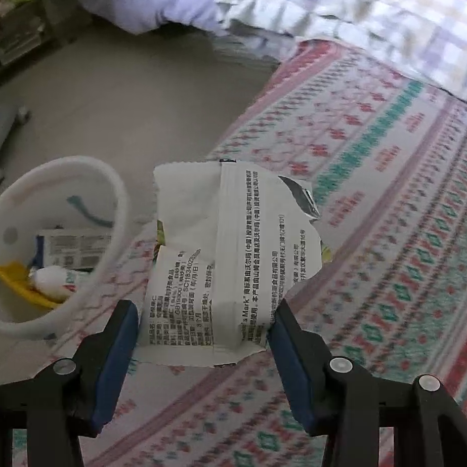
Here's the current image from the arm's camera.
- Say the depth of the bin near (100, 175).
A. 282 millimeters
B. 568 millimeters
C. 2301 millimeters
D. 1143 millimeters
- A.
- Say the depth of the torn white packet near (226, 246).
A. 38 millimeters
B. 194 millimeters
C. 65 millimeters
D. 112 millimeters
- D.
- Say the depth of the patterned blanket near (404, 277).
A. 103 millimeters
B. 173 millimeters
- B.
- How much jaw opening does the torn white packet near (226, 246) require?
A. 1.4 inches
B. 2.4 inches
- B.
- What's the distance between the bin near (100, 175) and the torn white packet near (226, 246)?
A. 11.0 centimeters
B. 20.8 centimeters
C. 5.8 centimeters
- B.
